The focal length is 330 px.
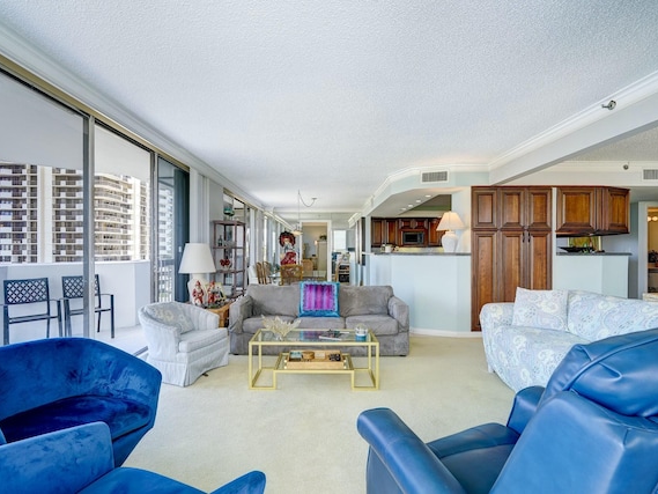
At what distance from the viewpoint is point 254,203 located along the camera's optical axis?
8.63 metres

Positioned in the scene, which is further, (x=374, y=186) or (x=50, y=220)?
(x=374, y=186)

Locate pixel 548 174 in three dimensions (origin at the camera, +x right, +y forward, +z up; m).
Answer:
(3.22, 4.91, 1.07)

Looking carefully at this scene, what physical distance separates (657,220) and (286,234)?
8577 millimetres

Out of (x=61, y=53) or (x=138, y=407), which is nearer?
(x=138, y=407)

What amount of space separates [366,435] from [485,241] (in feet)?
14.2

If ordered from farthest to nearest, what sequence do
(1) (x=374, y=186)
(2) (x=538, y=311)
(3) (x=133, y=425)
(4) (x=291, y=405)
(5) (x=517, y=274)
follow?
1. (1) (x=374, y=186)
2. (5) (x=517, y=274)
3. (2) (x=538, y=311)
4. (4) (x=291, y=405)
5. (3) (x=133, y=425)

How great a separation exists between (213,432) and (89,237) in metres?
2.00

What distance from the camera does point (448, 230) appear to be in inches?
203

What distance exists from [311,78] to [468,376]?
3087 millimetres

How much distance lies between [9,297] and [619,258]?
23.3ft

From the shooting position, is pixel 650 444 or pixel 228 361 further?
pixel 228 361

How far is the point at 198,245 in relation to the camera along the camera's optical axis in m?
4.32

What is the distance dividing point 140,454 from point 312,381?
5.01 feet

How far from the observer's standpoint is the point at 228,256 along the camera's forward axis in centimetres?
615

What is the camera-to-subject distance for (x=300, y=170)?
17.5 ft

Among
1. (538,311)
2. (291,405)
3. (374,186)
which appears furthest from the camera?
(374,186)

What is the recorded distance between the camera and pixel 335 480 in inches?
70.7

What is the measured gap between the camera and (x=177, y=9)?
5.52 ft

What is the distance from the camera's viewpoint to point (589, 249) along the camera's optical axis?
533 cm

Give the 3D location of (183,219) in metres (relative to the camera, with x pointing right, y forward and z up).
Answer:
(-2.12, 4.74, 0.40)

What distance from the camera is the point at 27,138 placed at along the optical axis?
2.48 m

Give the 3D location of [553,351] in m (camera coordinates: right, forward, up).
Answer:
(1.67, 2.50, -0.78)
